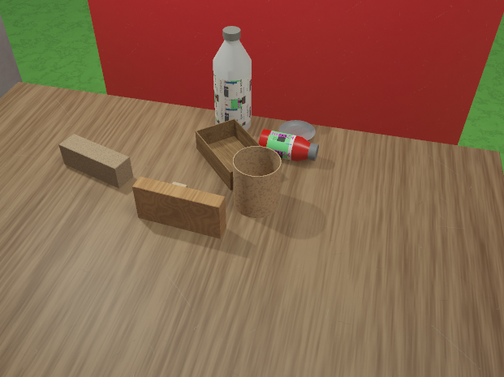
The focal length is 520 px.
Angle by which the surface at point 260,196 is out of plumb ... 0°
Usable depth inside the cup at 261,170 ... 0.083 meters
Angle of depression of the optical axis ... 42°
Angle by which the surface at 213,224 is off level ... 90°
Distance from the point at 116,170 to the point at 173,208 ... 0.136 meters
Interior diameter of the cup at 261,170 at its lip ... 0.072 meters
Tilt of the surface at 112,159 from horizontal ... 0°
